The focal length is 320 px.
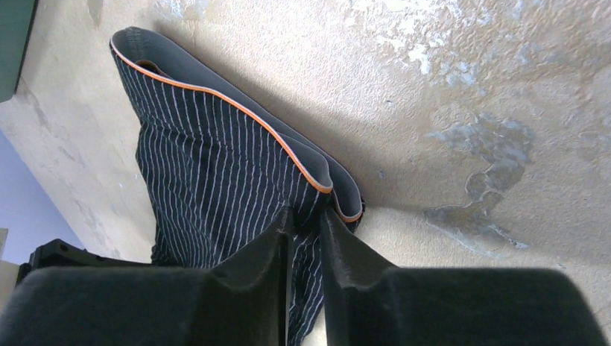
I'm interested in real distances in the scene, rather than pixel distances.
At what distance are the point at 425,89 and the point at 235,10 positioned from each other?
0.288 ft

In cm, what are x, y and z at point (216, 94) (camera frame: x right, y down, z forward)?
(-4.1, -3.6, 14.9)

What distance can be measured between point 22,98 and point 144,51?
34.8 centimetres

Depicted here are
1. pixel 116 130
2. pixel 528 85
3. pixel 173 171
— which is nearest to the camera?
pixel 528 85

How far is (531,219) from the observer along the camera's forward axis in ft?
0.359

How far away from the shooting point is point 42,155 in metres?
0.483

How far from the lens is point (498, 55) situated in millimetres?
92

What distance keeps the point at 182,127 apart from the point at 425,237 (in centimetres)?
13.6

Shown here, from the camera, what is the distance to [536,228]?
4.34 inches

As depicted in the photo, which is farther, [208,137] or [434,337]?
[208,137]

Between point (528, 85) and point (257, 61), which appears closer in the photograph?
point (528, 85)

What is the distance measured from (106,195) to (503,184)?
0.422m

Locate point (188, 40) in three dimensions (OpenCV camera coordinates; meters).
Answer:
(-0.060, -0.068, 0.168)

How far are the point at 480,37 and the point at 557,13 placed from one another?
0.018 m

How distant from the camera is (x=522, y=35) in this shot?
87 millimetres

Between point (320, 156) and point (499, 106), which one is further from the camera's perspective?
point (320, 156)

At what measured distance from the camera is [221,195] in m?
0.197

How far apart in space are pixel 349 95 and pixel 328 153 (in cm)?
3.2

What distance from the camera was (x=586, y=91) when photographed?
0.277 feet

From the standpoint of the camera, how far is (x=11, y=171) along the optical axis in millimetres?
603

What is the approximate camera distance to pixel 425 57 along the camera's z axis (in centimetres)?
10.4

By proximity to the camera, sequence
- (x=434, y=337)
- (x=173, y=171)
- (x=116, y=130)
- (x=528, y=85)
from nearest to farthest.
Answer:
(x=434, y=337) → (x=528, y=85) → (x=173, y=171) → (x=116, y=130)

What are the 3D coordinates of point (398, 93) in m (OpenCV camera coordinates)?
(0.033, -0.028, 0.116)
